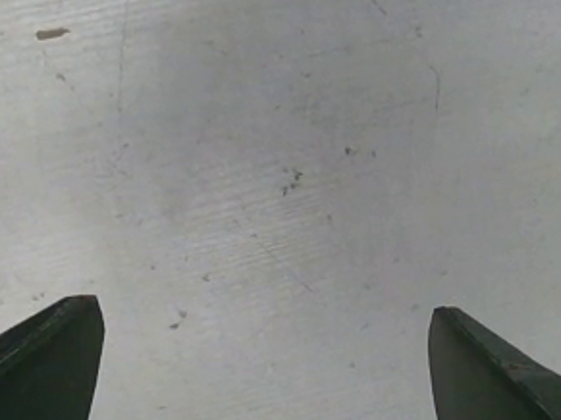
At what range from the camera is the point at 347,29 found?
30.9cm

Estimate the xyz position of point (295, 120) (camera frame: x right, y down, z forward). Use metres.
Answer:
(0.006, -0.037, 0.316)

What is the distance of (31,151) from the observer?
0.31m

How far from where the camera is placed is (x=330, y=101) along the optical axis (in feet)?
1.04

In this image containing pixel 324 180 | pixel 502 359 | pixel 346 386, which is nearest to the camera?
pixel 502 359

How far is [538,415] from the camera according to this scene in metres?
0.09

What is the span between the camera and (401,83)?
31.8 cm

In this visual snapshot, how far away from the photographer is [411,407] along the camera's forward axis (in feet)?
1.18

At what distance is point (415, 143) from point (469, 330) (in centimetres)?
20.7

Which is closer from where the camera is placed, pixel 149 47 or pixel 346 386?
pixel 149 47

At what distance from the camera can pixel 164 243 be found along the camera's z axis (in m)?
0.32

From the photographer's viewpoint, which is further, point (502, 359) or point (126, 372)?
point (126, 372)

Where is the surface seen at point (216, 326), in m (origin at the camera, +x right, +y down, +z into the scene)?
(-0.028, 0.052, 0.336)

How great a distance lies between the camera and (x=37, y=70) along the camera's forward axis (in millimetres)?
299

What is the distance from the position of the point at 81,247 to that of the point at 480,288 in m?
0.18

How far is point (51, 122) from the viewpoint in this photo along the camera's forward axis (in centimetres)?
30.4

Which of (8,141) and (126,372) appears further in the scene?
(126,372)

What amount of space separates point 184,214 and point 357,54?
98 mm

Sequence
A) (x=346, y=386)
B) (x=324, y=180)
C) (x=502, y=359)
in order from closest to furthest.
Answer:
(x=502, y=359) → (x=324, y=180) → (x=346, y=386)

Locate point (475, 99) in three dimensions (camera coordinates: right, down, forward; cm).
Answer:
(8.3, -4.7, 32.3)

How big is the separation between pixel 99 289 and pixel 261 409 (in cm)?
9.3

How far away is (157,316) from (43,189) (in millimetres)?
73
